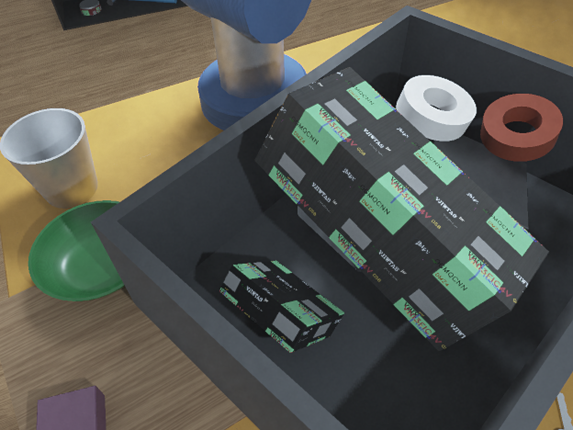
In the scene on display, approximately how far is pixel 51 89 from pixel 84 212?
147.8cm

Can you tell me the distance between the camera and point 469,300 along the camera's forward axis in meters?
0.315

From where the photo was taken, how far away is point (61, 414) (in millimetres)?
358

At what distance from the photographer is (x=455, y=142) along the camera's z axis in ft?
1.485

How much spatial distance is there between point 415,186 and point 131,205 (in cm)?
20.5

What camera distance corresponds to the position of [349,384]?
1.283ft

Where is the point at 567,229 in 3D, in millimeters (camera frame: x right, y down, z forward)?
(272, 14, 487)

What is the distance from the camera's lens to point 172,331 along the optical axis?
0.387 meters

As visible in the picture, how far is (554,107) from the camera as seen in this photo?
44.9 cm

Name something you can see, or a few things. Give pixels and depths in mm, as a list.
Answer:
- cup (47, 141): 529 mm
- box (398, 208): 319 mm

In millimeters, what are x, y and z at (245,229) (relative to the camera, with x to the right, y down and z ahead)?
(-42, 15, 496)

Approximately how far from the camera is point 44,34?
198.8 cm

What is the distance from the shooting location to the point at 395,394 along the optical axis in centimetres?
38.5

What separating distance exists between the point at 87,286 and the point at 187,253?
0.104 meters

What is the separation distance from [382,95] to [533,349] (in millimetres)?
314

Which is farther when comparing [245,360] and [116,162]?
[116,162]
